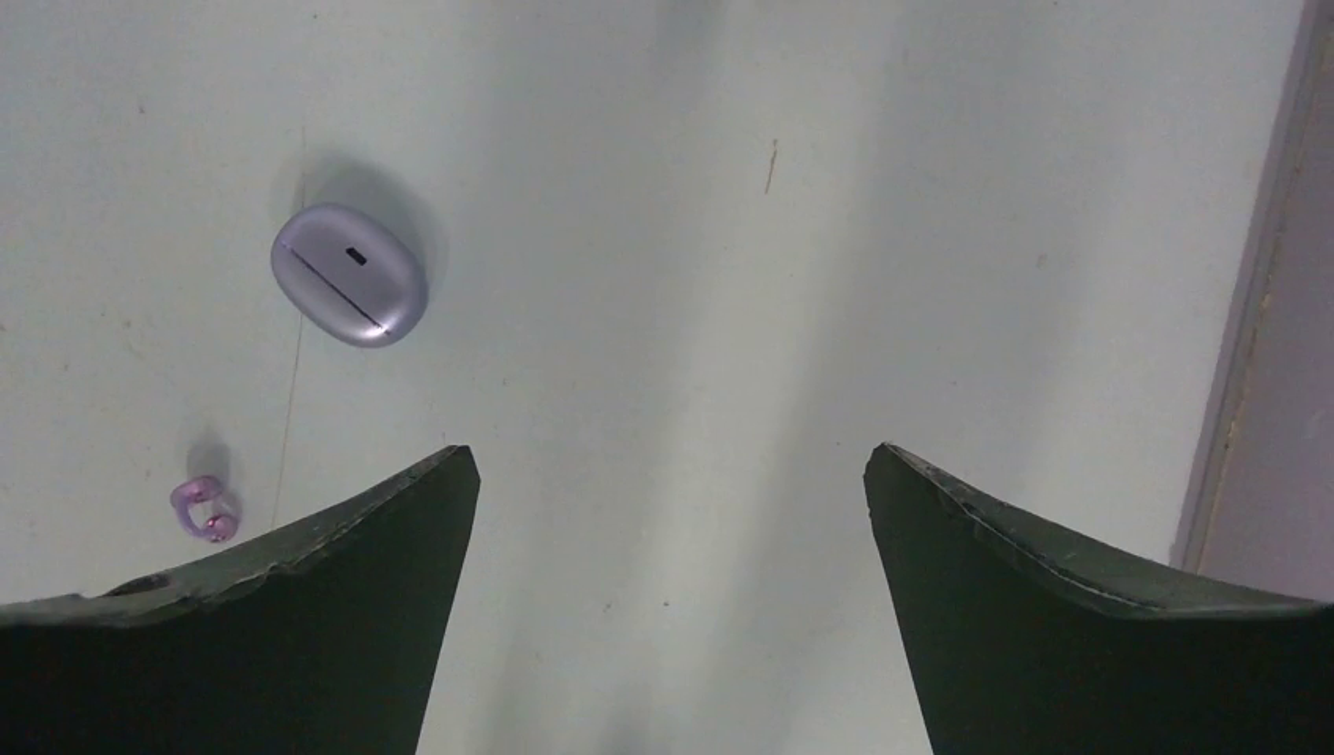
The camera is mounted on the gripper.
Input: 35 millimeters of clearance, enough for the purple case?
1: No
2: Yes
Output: 1: No
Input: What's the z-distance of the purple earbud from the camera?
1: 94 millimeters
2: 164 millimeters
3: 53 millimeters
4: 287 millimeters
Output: 4: 287 millimeters
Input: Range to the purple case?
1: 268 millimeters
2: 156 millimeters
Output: 1: 268 millimeters
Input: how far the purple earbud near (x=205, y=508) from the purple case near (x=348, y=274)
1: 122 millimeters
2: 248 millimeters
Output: 1: 122 millimeters
